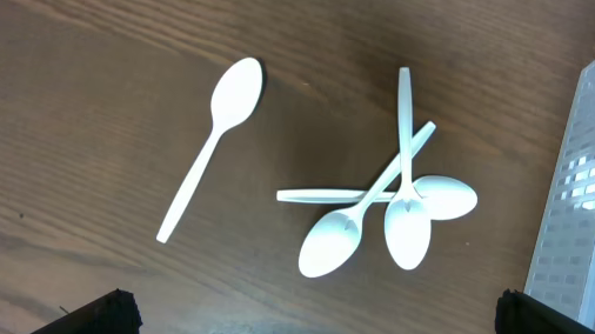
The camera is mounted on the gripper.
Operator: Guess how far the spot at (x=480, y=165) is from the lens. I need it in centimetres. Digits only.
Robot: 32.4
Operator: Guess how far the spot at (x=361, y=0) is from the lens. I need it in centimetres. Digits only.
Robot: 35.9
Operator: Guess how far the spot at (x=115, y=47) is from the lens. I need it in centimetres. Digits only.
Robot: 35.0
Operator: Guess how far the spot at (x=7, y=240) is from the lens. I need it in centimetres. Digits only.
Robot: 31.4
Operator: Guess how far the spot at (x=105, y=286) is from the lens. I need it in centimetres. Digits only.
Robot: 30.5
